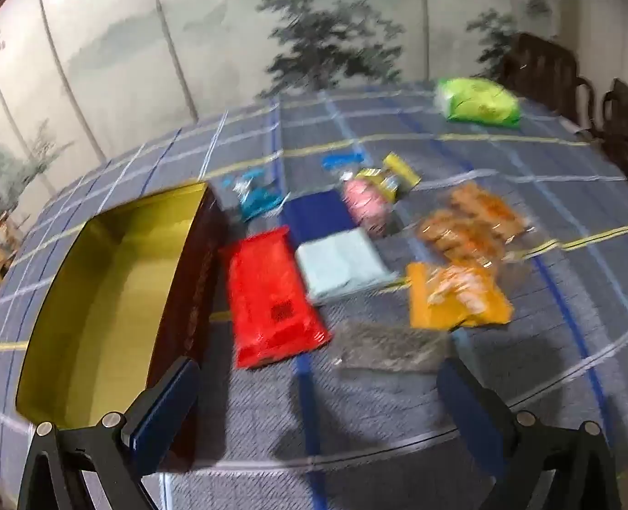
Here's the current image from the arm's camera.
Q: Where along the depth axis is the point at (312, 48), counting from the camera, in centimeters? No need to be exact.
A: 82 centimeters
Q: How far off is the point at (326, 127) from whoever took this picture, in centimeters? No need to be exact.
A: 44 centimeters
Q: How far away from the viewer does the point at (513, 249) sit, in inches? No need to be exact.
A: 8 inches
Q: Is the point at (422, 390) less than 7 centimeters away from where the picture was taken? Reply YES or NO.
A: NO
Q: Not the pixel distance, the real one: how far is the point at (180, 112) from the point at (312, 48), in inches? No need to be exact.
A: 22 inches
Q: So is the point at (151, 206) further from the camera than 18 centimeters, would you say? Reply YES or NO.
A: YES
